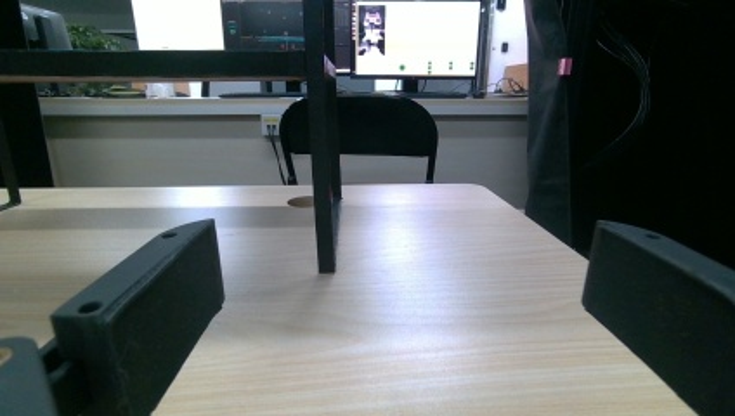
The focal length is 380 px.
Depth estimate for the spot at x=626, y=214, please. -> 47.2 inches.
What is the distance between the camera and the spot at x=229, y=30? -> 67.8 inches.
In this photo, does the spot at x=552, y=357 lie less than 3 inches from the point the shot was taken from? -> No.
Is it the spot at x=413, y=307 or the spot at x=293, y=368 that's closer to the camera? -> The spot at x=293, y=368.
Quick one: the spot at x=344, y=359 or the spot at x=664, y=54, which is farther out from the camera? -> The spot at x=664, y=54.
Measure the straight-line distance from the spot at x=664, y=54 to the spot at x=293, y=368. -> 54.5 inches.
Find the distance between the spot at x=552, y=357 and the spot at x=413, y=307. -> 2.9 inches.
